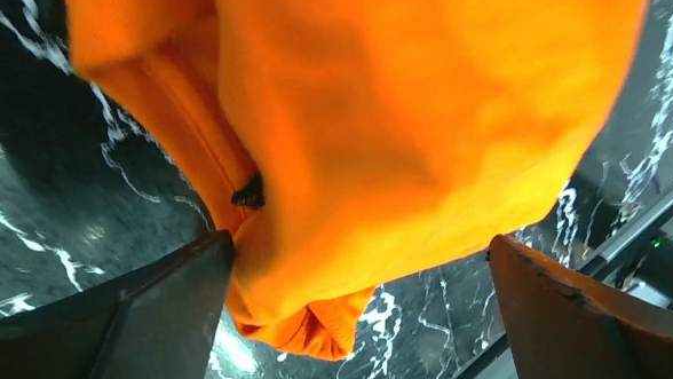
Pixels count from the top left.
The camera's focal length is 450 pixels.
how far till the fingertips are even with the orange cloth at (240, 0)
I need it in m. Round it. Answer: 0.02 m
